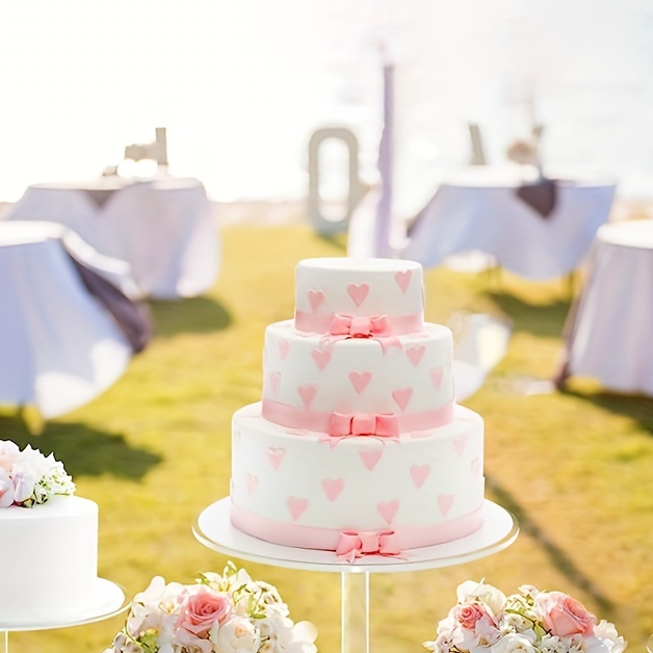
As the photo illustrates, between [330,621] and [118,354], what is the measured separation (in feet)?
3.40

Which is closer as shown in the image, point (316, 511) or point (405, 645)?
point (316, 511)

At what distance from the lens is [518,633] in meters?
3.20

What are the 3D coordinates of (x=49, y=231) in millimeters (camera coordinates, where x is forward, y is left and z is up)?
(4662, 832, 285)

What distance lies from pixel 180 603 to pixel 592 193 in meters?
2.10

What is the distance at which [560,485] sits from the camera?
469 centimetres

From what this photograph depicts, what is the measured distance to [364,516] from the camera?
3.03 m

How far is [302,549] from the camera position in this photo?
10.1ft

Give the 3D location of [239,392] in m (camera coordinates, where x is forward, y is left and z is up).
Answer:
(4.75, 0.27, -0.20)

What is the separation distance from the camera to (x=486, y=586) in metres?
3.31

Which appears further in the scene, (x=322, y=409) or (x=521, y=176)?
(x=521, y=176)

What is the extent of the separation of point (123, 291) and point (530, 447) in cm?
133

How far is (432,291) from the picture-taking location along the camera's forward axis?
4.60m

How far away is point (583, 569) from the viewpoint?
4567 millimetres

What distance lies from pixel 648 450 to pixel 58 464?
2106 millimetres

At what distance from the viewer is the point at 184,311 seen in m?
4.69

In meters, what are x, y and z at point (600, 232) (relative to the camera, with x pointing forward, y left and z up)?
(4.73, -0.84, 0.29)

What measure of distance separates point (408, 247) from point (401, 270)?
146 cm

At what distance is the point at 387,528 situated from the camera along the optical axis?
3040 millimetres

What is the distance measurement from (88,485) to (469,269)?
1321 mm

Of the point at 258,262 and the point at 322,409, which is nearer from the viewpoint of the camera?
the point at 322,409
